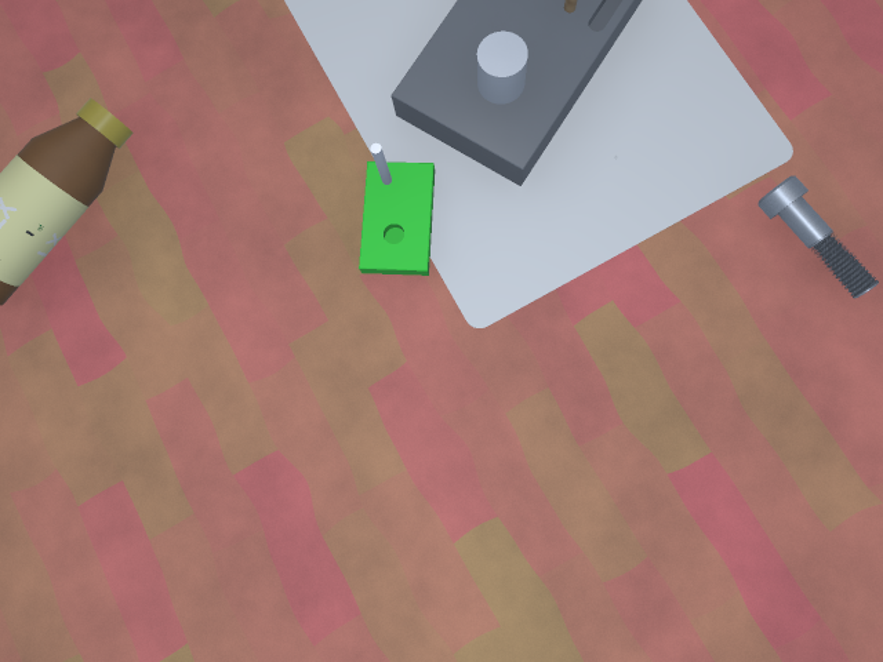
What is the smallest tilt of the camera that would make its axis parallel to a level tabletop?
79 degrees
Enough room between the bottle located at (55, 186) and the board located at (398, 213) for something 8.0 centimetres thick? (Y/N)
Y
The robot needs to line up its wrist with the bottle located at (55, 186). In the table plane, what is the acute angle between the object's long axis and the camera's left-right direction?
52 degrees
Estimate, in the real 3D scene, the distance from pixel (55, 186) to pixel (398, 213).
20.0 centimetres
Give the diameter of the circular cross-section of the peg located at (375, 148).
0.6 centimetres
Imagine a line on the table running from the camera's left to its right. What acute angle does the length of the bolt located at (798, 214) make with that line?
54 degrees
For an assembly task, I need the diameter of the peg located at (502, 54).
2.8 centimetres
